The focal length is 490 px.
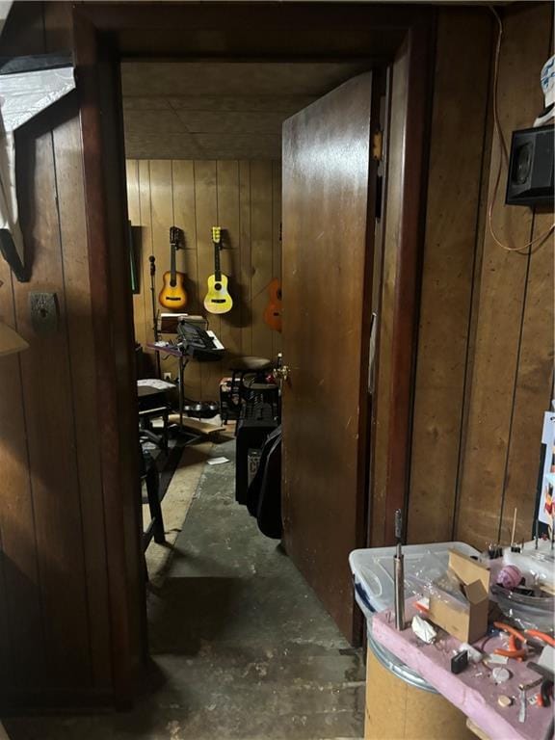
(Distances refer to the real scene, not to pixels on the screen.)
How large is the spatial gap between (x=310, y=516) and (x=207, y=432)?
2.11 m

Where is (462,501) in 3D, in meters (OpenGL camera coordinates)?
(0.58, -0.41, -1.51)

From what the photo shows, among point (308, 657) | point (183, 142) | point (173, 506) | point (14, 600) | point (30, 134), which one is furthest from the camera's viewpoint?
point (183, 142)

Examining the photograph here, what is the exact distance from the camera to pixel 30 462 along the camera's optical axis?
4.94 ft

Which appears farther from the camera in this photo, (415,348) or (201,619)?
(201,619)

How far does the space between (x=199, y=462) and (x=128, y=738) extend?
2.23 metres

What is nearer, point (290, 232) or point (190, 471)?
point (290, 232)

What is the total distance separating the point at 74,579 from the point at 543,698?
134cm

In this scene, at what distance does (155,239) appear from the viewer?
15.4ft

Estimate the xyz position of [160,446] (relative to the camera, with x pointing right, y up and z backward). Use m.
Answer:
(-0.90, -0.59, -3.76)

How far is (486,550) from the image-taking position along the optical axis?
1445 mm

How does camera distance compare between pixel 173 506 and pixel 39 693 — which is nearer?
pixel 39 693

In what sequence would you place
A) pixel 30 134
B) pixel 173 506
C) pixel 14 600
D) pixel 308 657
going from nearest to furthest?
pixel 30 134 < pixel 14 600 < pixel 308 657 < pixel 173 506

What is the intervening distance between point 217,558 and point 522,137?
2223mm

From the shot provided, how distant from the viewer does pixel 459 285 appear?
142cm

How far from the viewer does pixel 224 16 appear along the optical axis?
1.28m

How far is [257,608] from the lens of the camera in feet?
7.03

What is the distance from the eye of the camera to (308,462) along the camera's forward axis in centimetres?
215

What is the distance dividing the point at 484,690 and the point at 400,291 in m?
0.97

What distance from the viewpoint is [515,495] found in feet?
4.65

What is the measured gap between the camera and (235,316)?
4.82 m

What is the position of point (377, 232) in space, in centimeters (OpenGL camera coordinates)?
(33, 46, -162)

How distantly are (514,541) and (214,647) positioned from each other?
1217 mm
